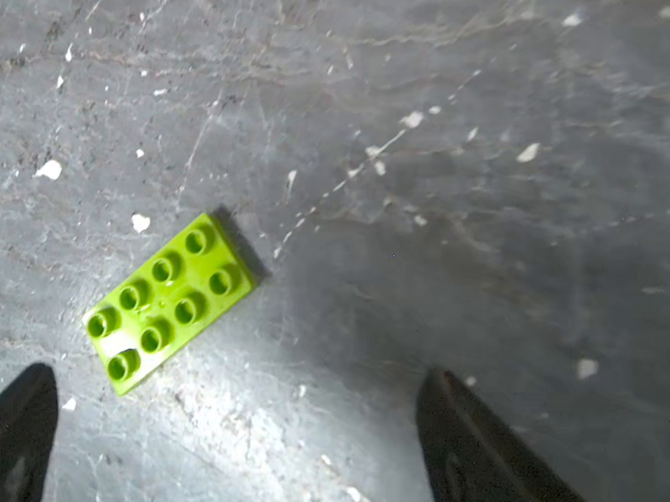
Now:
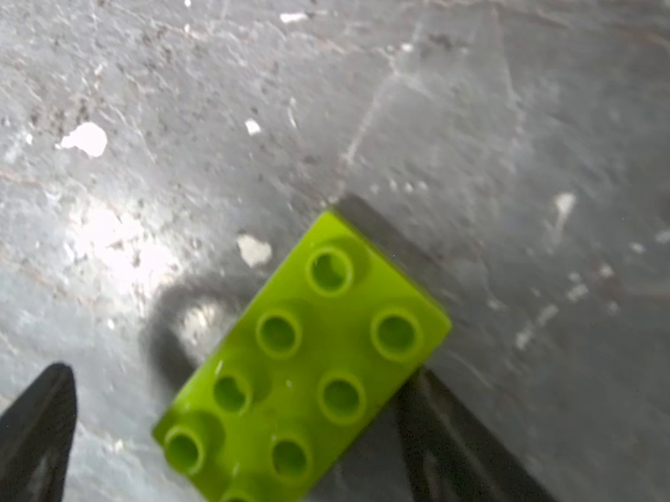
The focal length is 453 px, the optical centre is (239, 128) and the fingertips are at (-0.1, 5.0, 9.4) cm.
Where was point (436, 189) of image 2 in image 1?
[231, 176]
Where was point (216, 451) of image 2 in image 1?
[114, 330]
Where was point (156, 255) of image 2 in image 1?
[87, 233]
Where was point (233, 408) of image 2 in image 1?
[128, 308]
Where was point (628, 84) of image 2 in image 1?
[315, 112]
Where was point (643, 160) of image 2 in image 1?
[325, 150]
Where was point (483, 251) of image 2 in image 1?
[255, 207]
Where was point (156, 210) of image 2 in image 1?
[87, 206]
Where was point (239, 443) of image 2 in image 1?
[125, 325]
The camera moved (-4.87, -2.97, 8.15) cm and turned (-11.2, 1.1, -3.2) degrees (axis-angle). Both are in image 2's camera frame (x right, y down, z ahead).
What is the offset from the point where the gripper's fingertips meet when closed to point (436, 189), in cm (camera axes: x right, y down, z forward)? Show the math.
Same point in image 1: (231, 176)
Lens distortion: small
Without the rotation = (231, 176) rotated by (11.2, -1.1, 3.2) degrees = (222, 86)
Shift in x = 222 - 436 = -214 px
Pixels from centre = 222 - 239 = -17 px
Depth = (focal length * move right - pixels from centre * move ahead) / shift = (453 * (-4.87) - (-17) * 8.15) / (-214) = (-2206.11 - (-138.55)) / (-214) = -2067.56 / (-214) = 9.7 cm
Right of the camera = (x - centre x) * depth / focal length = (436 - 239) * 9.7 / 453 = 4.2 cm
Down from the camera = (y - centre y) * depth / focal length = (189 - 128) * 9.7 / 453 = 1.3 cm
From the fingertips = (right, down, depth) - fingertips = (4.2, 1.3, 9.7) - (-0.1, 5.0, 9.4) = (4.3, -3.7, 0.3) cm
Would closing now pinch that exact spot? no
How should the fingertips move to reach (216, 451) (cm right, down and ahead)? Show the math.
Same point in image 1: (114, 330)
Lens distortion: small
Without the rotation = (114, 330) rotated by (11.2, -1.1, 3.2) degrees = (105, 225)
Shift in y = 225 - 451 = -226 px
Pixels from centre = 225 - 128 = 97 px
Depth = (focal length * move down - pixels from centre * move ahead) / shift = (453 * (-2.97) - 97 * 8.15) / (-226) = (-1345.41 - 790.55) / (-226) = -2135.96 / (-226) = 9.5 cm
Right of the camera: about -0.5 cm
Down from the camera: about 6.3 cm
From the fingertips = (right, down, depth) - fingertips = (-0.5, 6.3, 9.5) - (-0.1, 5.0, 9.4) = (-0.4, 1.3, 0.1) cm
Would closing now pinch that exact spot? maybe
